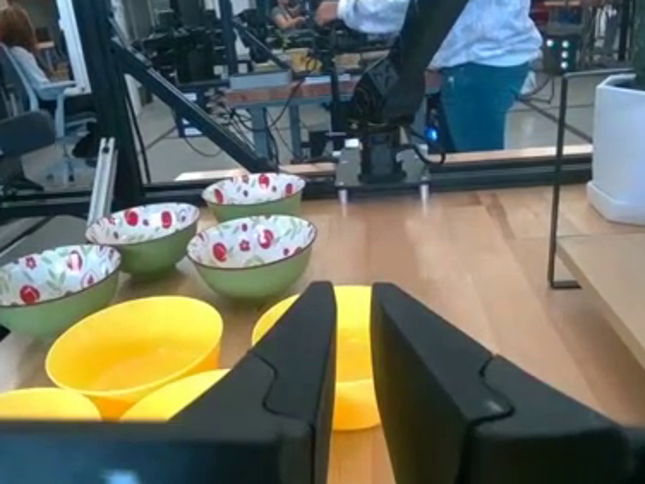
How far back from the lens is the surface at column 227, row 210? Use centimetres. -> 55.5
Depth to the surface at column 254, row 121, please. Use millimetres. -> 1613
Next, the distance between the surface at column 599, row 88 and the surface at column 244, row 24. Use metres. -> 1.477
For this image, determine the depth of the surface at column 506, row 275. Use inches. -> 18.9
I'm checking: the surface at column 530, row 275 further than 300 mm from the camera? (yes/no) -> Yes.
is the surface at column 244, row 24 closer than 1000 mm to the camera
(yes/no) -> No.
